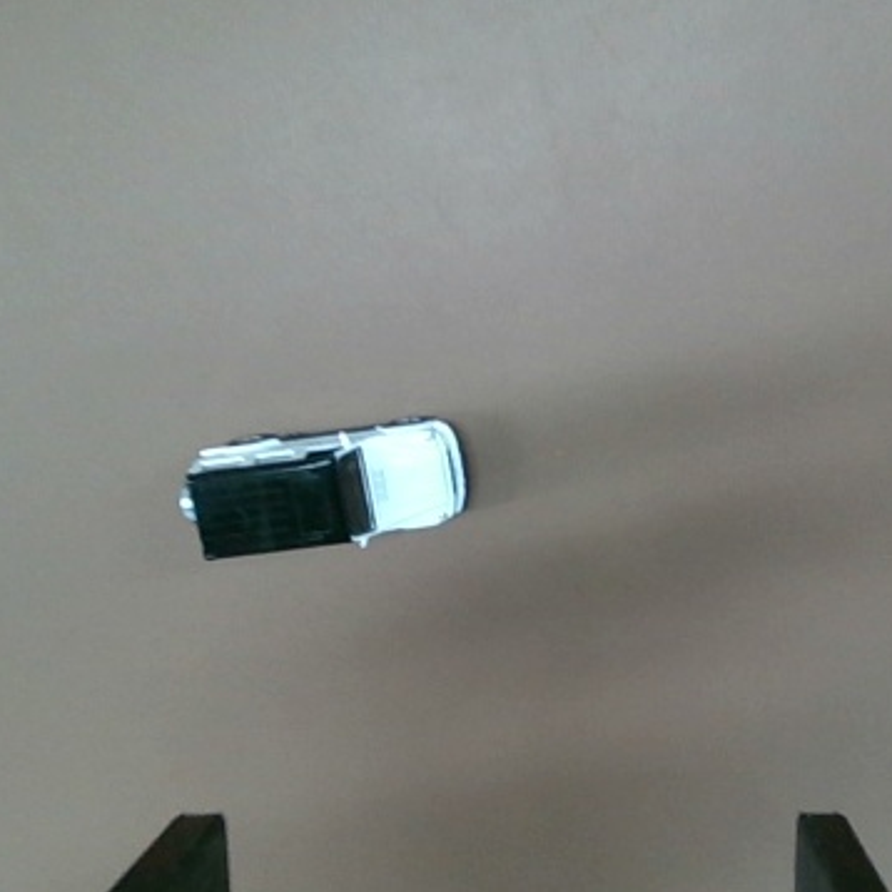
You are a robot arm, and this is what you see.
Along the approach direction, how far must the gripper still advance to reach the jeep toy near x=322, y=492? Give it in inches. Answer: ~11.2 inches.
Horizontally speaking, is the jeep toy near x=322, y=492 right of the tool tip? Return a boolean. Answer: False
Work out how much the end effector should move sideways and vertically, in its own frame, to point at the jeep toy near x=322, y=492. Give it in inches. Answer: 4.2 inches left and 1.1 inches up.
